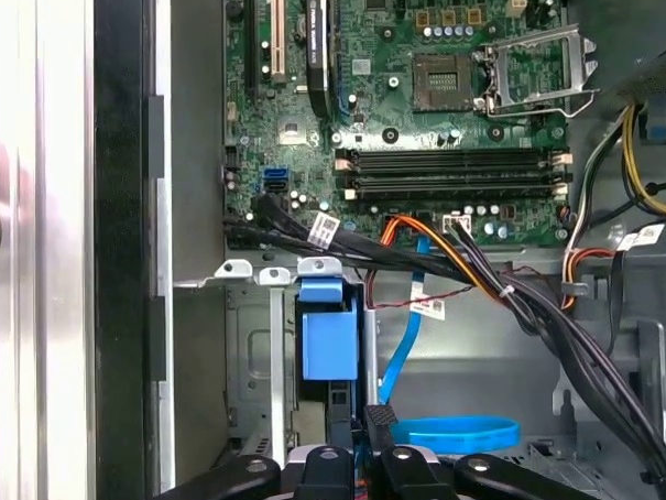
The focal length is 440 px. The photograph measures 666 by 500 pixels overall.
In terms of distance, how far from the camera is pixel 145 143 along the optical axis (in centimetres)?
16.2

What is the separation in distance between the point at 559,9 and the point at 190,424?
36.6 cm

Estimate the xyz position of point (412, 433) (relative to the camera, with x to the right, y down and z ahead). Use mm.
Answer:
(30, 70, 165)

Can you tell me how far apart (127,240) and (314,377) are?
8.6cm

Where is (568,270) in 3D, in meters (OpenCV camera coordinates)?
(0.156, 0.013, 0.288)

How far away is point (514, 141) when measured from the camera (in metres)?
0.310

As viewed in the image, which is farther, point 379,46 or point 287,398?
point 379,46

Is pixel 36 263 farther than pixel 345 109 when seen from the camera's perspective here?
Yes

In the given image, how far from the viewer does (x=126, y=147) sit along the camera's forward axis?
6.26 inches

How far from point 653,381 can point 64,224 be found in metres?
0.443

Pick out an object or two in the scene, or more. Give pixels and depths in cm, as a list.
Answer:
- motherboard (421, 97): 31.3 cm

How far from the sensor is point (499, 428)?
17.4 centimetres

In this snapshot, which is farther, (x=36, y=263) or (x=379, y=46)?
(x=36, y=263)

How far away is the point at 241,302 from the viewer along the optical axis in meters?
0.326

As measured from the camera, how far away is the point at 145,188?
6.31 inches

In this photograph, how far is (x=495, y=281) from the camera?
252mm

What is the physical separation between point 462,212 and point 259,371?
0.612ft

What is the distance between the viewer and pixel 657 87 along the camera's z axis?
0.270 m
